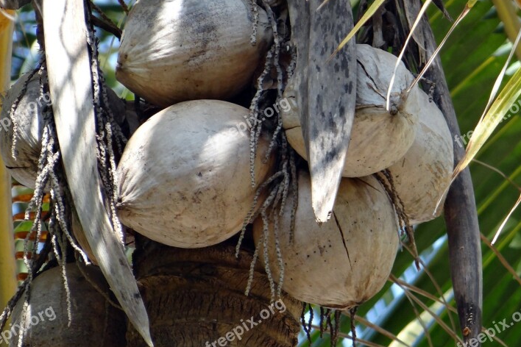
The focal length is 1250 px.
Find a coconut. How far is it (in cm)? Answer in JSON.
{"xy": [189, 173], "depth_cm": 167.9}
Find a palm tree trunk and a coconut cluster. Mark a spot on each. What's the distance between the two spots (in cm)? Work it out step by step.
Palm tree trunk: pixel (210, 309), depth ≈ 176.4 cm
Coconut cluster: pixel (243, 164), depth ≈ 170.7 cm
Offset in the image plane ≈ 21.1 cm
Depth offset = 176.4 - 170.7 = 5.7 cm
Distance = √(offset in the image plane² + depth offset²) = √(21.1² + 5.7²) = 21.9 cm
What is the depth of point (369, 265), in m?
1.76
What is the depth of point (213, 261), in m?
1.80
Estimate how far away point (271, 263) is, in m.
1.75
